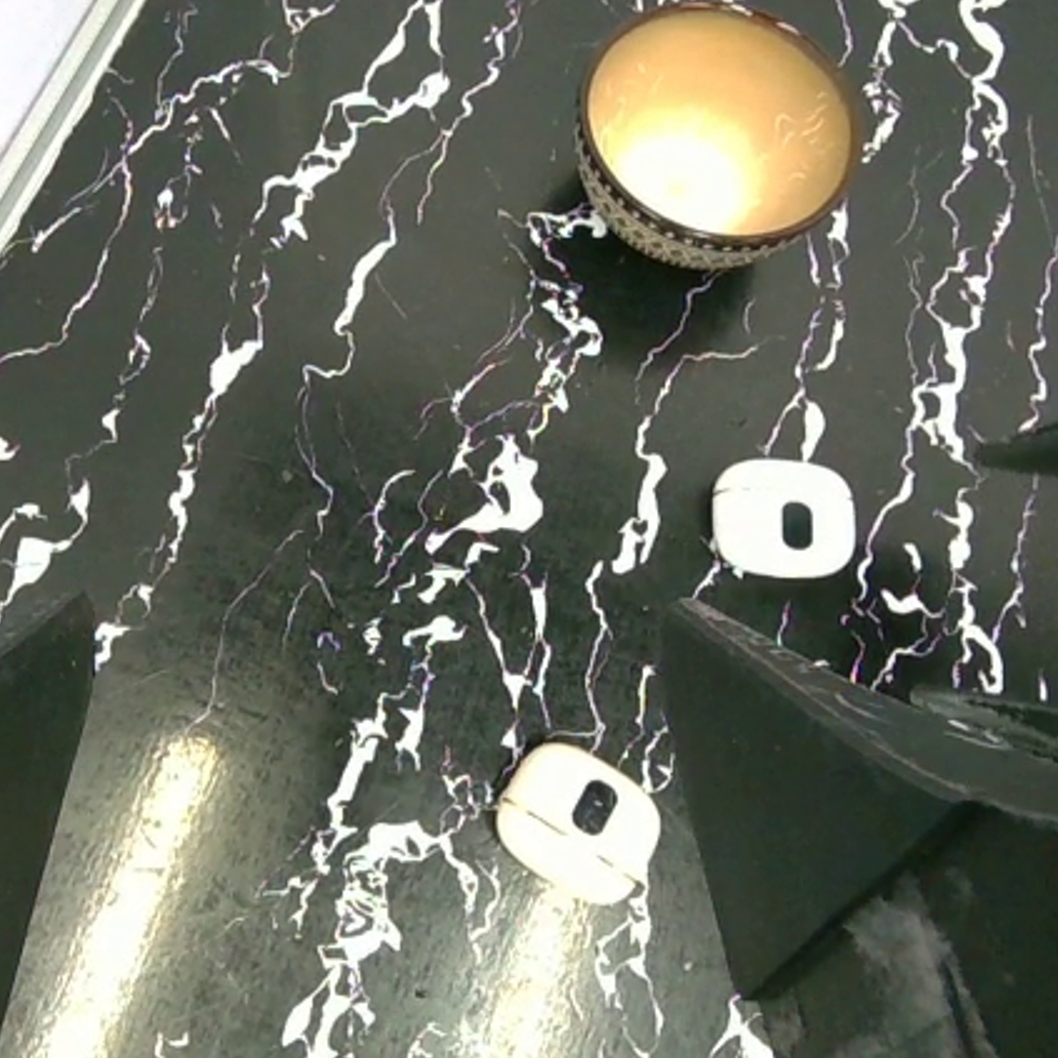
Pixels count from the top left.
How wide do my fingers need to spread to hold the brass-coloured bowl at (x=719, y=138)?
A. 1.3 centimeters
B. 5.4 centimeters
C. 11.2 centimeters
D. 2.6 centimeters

C

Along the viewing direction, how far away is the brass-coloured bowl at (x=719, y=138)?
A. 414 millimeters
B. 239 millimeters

A

